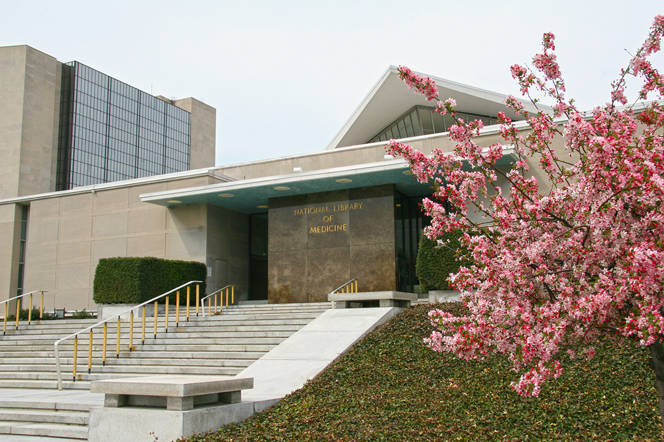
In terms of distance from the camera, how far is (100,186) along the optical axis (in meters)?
20.3

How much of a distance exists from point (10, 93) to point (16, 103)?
109 centimetres

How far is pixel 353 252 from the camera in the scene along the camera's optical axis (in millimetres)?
16969

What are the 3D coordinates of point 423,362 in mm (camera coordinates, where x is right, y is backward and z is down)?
(1372, -8719, 2140)

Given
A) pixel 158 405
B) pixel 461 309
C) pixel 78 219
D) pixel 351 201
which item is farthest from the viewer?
pixel 78 219

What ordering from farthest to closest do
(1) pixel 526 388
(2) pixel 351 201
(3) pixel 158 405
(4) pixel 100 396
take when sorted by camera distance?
(2) pixel 351 201
(4) pixel 100 396
(3) pixel 158 405
(1) pixel 526 388

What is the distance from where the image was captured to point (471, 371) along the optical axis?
8.11m

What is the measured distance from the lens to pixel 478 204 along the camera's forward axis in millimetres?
5469

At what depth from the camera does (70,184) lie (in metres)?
60.0

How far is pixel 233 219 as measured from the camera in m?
19.8

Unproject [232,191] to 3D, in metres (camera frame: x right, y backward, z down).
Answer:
(-3.00, -17.39, -0.87)

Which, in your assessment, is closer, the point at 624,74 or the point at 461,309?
the point at 624,74

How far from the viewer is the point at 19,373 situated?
38.2ft

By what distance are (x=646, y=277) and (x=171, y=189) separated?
55.7ft

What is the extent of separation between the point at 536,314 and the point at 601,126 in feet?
5.23

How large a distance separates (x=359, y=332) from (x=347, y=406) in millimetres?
3377

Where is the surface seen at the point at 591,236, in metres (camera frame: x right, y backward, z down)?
(2.06, -4.59, 0.12)

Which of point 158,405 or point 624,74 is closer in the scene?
point 624,74

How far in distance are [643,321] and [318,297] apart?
45.5 feet

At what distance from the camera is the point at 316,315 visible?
495 inches

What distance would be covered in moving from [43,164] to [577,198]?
53.1 metres

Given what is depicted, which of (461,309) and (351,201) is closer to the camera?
(461,309)

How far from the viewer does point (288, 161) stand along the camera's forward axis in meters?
20.3
